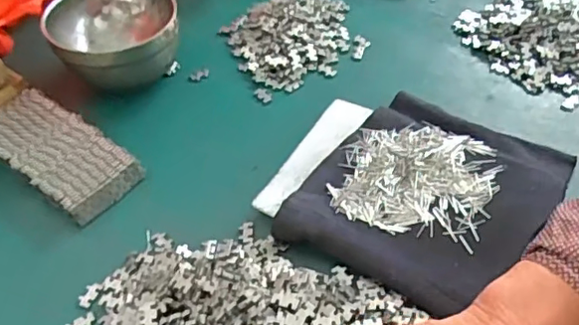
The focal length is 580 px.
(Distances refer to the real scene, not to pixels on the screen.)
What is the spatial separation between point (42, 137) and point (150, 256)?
5.80 inches

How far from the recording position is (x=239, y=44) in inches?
22.99

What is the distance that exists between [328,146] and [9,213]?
9.72 inches

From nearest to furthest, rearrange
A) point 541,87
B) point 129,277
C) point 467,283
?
point 467,283 → point 129,277 → point 541,87

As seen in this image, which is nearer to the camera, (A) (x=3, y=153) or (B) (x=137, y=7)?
(A) (x=3, y=153)

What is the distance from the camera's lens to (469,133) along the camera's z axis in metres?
0.48

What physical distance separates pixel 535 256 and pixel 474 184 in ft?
0.43

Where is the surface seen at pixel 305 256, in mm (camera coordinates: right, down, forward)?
(13, 68, 413)

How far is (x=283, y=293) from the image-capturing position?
0.38 metres

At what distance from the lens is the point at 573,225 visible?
305 mm

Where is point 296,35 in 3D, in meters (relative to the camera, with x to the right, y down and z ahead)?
(0.010, -0.120, 0.572)

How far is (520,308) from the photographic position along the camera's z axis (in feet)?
0.94

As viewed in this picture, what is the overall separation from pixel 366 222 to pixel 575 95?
0.794ft

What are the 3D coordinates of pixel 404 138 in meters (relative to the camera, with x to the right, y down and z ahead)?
(0.095, -0.019, 0.470)

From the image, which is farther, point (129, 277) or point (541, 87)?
point (541, 87)

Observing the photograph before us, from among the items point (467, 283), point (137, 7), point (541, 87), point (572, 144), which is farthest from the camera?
point (137, 7)

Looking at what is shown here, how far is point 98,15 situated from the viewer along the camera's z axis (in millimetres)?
559

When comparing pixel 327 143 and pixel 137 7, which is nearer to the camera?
pixel 327 143

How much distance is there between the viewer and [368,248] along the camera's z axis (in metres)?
0.40

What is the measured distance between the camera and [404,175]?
0.44 m

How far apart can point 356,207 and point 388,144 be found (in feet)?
0.22

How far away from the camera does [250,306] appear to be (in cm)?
37.0

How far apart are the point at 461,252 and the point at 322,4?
326mm
